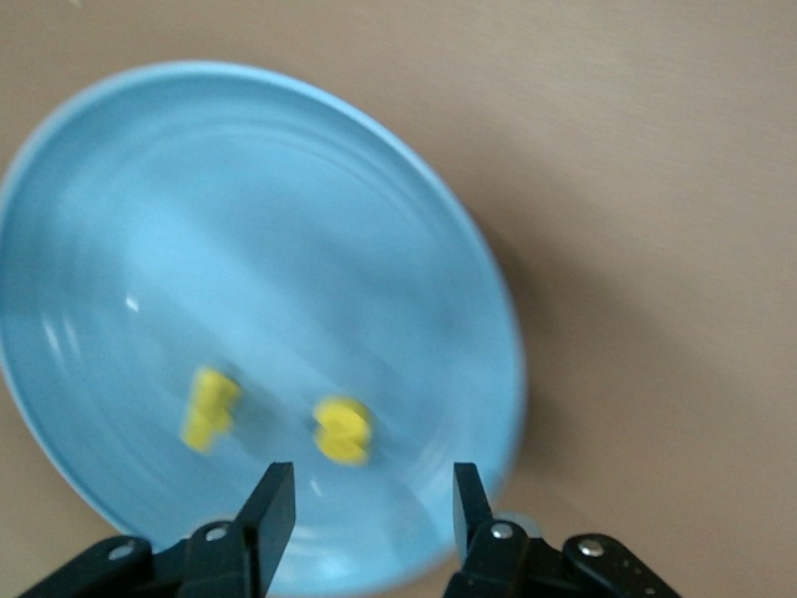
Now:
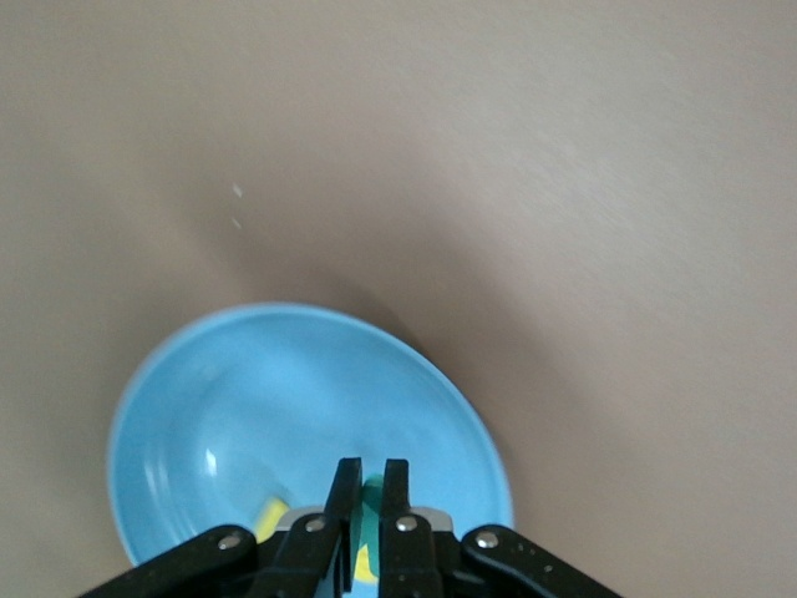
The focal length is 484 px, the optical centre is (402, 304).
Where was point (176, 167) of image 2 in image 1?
out of view
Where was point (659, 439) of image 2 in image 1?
[743, 185]
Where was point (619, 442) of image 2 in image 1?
[680, 205]
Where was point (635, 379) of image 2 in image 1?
[692, 94]
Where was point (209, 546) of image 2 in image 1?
on the gripper
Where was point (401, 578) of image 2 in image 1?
on the gripper
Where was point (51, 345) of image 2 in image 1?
out of view
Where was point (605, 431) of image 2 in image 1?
[656, 192]
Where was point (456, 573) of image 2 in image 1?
on the gripper
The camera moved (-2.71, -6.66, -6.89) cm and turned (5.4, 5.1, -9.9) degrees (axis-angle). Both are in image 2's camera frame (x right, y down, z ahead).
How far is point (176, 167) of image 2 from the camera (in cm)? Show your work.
Same point in image 1: out of view, so can't triangulate
Depth by eye ≈ 23.5 cm
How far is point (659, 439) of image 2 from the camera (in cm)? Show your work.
Same point in image 1: (743, 185)
Lens distortion: small
Without the rotation = (743, 185) rotated by (-5.4, -5.1, 9.9) degrees = (689, 290)
Disparity in y = 290 - 439 = -149 px
Pixels from centre = 290 - 304 = -14 px
Depth = (focal length · move down - pixels from centre · move ahead) / disparity = (484 · (-6.66) - (-14) · (-6.89)) / (-149) = (-3223.44 - 96.46) / (-149) = -3319.9 / (-149) = 22.3 cm
